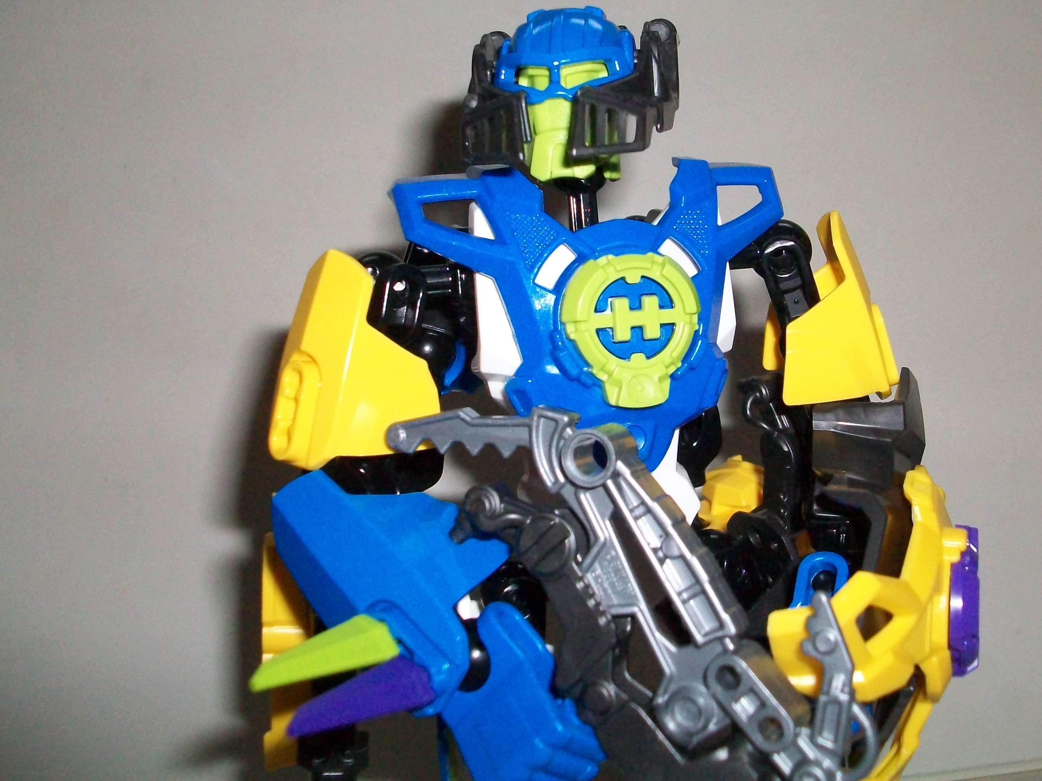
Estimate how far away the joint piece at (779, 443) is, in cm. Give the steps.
Edges: (767, 372), (801, 529)
True size ≈ 3.4 cm
Apparent size = sqrt((801 - 767)^2 + (529 - 372)^2) = 161 px
Focal length ≈ 1320 px
Depth = focal length * true size / apparent size = 1320 * 3.4 / 161 = 27.9 cm
